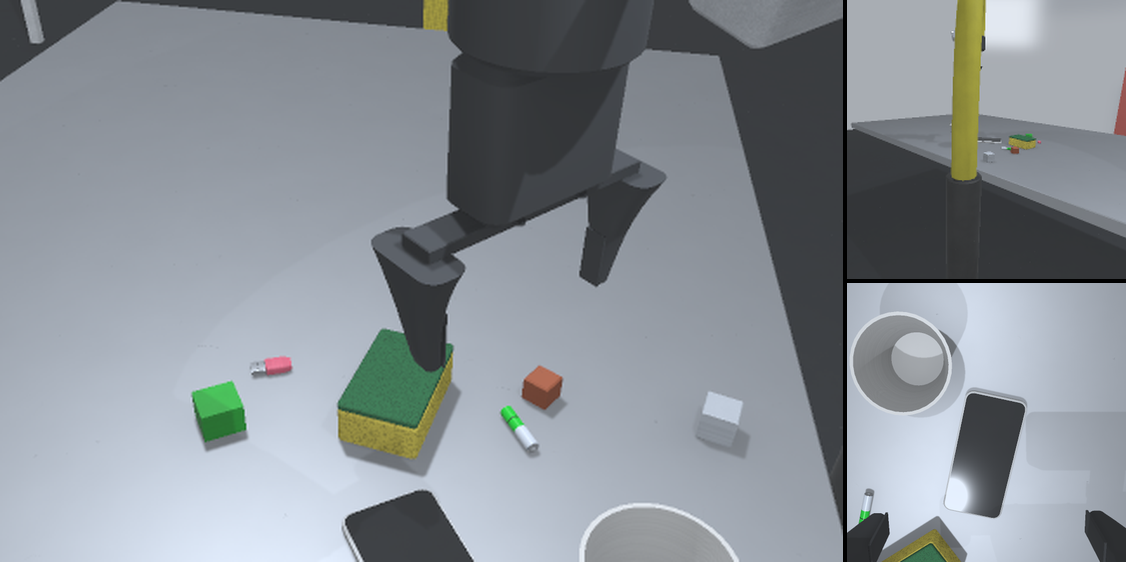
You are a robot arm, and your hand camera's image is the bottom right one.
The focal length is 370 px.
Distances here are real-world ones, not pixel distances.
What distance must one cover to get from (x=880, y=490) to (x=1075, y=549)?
0.248m

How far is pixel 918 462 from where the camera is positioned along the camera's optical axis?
0.439 m

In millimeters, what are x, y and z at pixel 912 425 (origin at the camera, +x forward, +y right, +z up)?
(429, -85, -4)

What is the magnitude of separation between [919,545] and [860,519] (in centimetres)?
7.8

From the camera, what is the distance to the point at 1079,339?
0.407 metres

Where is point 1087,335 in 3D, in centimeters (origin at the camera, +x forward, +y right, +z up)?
(40.6, 10.8, 9.4)

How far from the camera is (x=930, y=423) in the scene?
0.428 meters

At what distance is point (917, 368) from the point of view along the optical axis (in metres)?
0.410

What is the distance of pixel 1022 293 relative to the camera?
396 mm

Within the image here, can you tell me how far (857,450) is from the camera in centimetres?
43.6

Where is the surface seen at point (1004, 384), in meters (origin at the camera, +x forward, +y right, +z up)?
(0.418, 0.020, 0.042)

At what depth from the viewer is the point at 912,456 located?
0.438m

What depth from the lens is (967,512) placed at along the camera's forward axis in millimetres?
445

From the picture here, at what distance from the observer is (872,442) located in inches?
17.08
